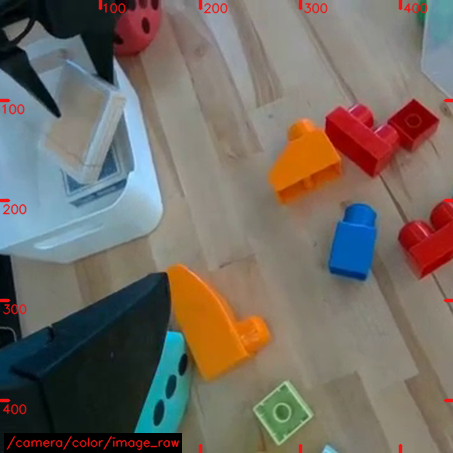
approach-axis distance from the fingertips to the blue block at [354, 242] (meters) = 0.204
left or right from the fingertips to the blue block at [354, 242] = right
